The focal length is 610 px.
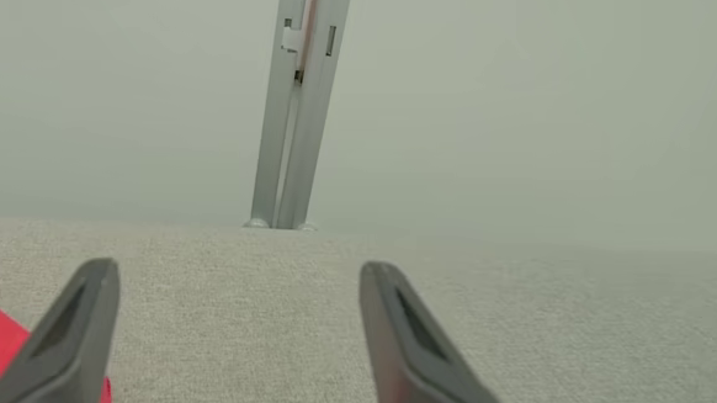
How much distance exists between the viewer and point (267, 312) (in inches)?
14.30

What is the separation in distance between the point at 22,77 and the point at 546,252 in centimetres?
58.9

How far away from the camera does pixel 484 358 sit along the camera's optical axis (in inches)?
14.62

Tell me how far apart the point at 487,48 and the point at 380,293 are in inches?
30.08

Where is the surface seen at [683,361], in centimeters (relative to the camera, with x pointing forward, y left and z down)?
(42.6, -20.3, 10.3)

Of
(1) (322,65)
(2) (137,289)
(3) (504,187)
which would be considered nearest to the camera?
(2) (137,289)

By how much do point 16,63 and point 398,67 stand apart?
46.2 centimetres

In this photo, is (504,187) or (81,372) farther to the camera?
(504,187)

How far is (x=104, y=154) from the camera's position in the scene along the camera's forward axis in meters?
0.717

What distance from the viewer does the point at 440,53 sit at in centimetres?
80.2

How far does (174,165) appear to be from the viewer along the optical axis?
752 mm

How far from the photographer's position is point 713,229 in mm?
1069

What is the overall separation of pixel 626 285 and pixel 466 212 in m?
0.390

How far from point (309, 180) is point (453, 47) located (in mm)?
240

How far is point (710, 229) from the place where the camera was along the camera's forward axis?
42.02 inches

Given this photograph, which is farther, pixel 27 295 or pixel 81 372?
pixel 27 295

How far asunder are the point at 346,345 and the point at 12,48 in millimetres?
549

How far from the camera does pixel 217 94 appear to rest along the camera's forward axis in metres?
0.737

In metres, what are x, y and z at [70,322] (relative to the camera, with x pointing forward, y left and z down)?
(0.082, 0.042, 0.018)

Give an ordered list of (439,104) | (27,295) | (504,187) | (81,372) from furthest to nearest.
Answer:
(504,187) > (439,104) > (27,295) > (81,372)

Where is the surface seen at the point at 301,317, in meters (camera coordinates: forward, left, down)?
(0.366, 0.034, 0.070)

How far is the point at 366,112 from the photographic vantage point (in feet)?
2.635

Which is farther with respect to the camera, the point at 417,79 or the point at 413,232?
the point at 413,232
